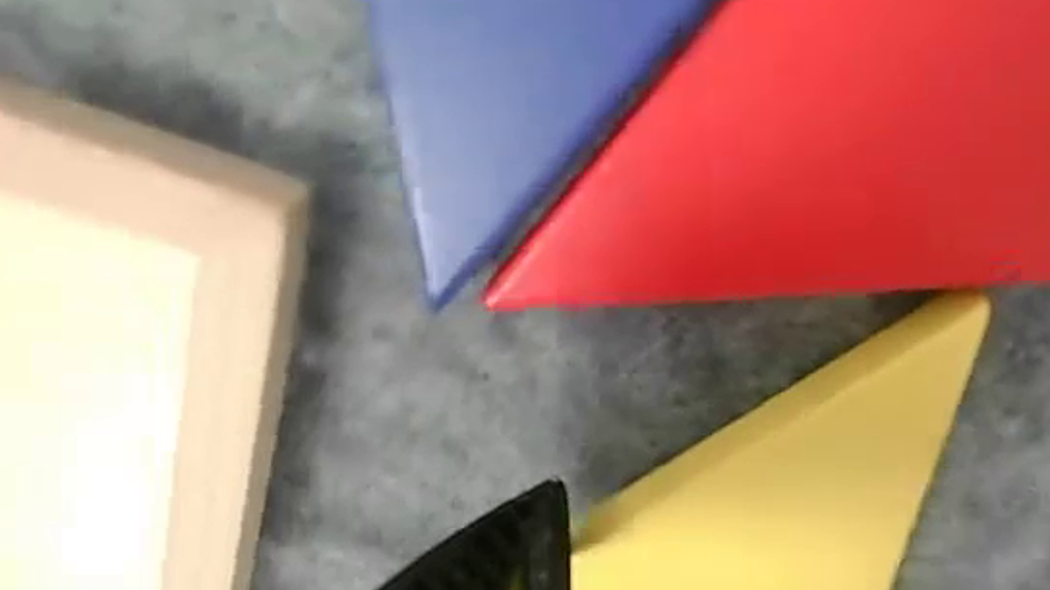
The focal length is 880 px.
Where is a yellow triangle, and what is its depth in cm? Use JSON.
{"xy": [741, 567], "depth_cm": 12.5}
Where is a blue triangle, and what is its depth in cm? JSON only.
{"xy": [523, 24], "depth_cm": 9.0}
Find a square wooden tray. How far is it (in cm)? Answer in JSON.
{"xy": [151, 248], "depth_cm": 11.2}
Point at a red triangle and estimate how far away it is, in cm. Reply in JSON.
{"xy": [882, 120], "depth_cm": 9.1}
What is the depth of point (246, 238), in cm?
10.1
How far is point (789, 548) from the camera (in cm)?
12.3
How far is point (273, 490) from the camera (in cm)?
13.4
